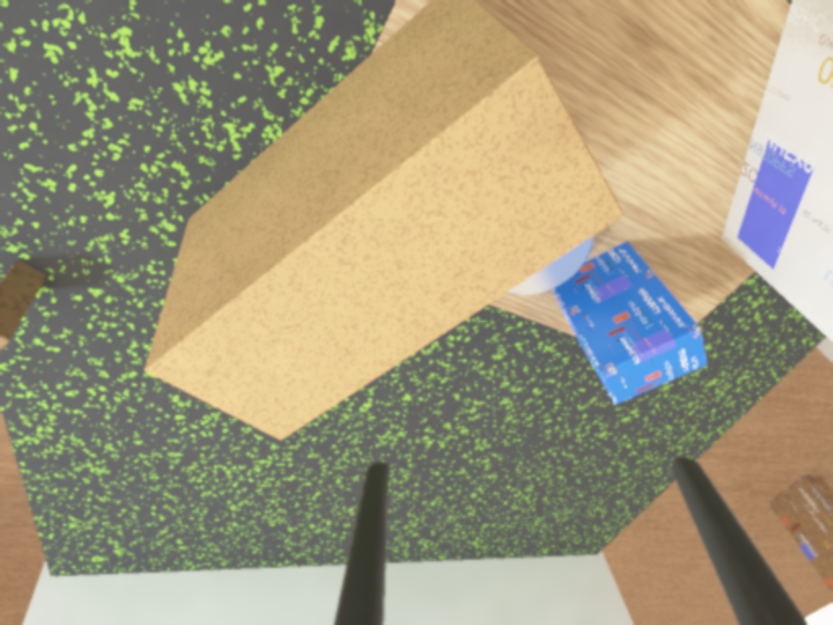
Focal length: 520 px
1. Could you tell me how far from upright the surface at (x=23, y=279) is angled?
~0°
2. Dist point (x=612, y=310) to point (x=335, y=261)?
~24.8 centimeters
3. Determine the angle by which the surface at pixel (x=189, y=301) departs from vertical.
~0°
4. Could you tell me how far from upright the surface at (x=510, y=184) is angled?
~90°
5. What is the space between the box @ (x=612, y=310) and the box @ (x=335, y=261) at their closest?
~14.4 centimeters
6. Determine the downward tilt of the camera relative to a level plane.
~48°
